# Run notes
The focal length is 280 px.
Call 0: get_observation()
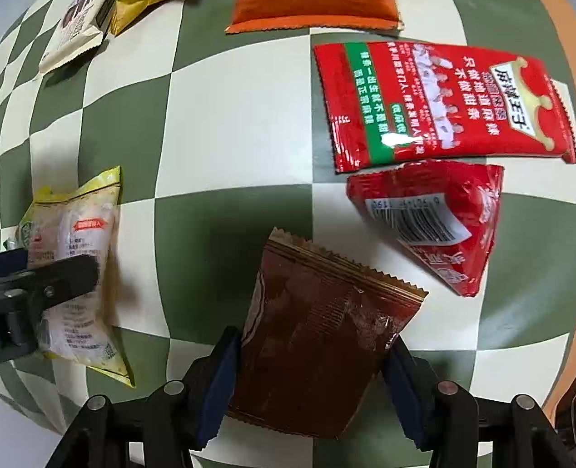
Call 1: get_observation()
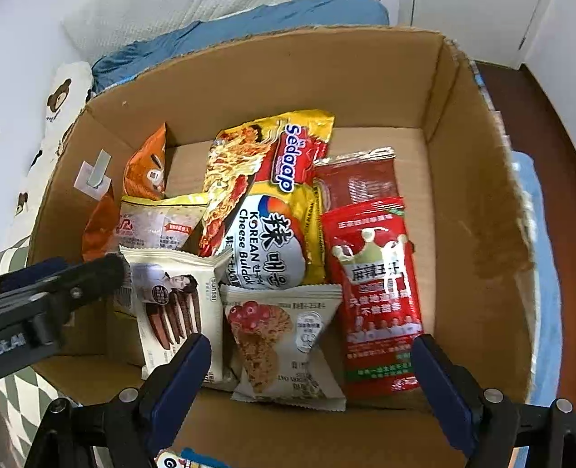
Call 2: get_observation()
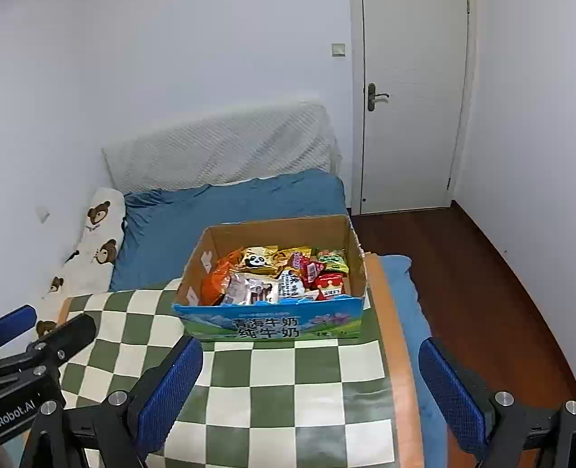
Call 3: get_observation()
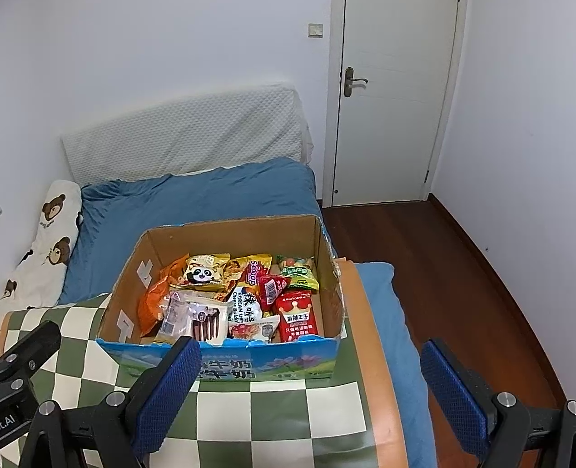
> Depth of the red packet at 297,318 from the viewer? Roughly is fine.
45 cm
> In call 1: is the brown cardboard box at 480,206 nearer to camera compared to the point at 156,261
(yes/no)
yes
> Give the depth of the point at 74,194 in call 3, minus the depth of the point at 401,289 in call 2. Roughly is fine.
65 cm
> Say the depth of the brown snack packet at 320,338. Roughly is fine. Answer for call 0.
10 cm
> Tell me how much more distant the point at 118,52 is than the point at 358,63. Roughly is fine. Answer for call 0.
5 cm
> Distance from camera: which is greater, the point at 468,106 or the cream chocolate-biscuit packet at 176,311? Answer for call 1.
the cream chocolate-biscuit packet at 176,311
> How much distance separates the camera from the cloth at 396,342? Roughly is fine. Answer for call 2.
46 cm
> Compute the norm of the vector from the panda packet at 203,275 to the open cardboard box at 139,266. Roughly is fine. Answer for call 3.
12 cm
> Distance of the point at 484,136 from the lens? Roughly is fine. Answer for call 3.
142 cm
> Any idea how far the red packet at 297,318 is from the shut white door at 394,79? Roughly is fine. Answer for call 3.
169 cm
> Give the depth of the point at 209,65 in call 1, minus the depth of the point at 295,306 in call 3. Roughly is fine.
-27 cm
